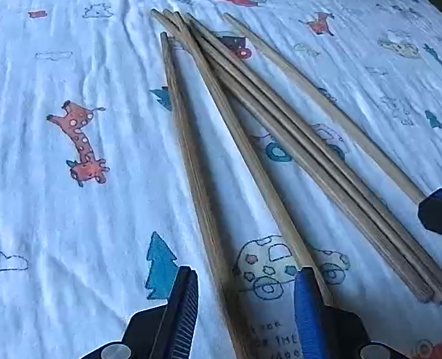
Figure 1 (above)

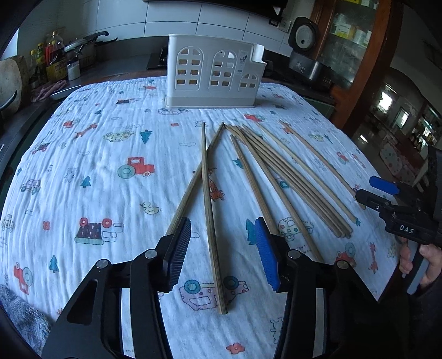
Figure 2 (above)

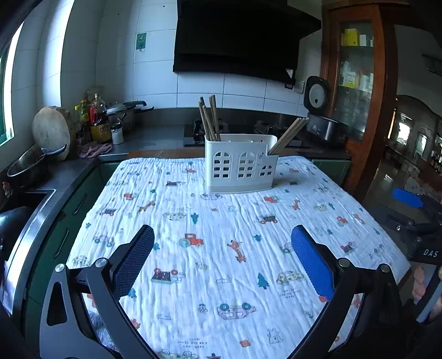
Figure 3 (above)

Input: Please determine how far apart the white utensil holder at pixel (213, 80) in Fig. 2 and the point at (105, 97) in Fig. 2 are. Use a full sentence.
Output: Measured in 3D, the distance from the white utensil holder at pixel (213, 80) in Fig. 2 to the point at (105, 97) in Fig. 2 is 267 mm.
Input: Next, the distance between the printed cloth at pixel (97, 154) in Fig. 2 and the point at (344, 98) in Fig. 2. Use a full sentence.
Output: The real-world distance between the printed cloth at pixel (97, 154) in Fig. 2 and the point at (344, 98) in Fig. 2 is approximately 1279 mm.
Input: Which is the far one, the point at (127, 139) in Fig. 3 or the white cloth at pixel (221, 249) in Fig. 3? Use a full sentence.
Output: For the point at (127, 139) in Fig. 3 versus the white cloth at pixel (221, 249) in Fig. 3, the deeper object is the point at (127, 139) in Fig. 3.
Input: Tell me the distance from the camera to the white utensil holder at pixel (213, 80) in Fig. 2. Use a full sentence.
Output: The white utensil holder at pixel (213, 80) in Fig. 2 has a depth from the camera of 275 mm.
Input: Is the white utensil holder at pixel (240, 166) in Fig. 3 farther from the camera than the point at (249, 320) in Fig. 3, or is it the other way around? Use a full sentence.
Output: Depth comparison of the white utensil holder at pixel (240, 166) in Fig. 3 and the point at (249, 320) in Fig. 3: the farther is the white utensil holder at pixel (240, 166) in Fig. 3.
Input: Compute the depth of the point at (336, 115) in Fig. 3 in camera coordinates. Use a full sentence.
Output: Seen from the camera, the point at (336, 115) in Fig. 3 lies at a depth of 1141 mm.
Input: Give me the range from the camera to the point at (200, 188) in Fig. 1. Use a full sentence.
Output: The estimated depth of the point at (200, 188) in Fig. 1 from the camera is 169 mm.
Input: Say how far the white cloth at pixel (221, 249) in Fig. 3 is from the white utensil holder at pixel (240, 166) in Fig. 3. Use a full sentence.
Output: The white cloth at pixel (221, 249) in Fig. 3 and the white utensil holder at pixel (240, 166) in Fig. 3 are 208 mm apart.
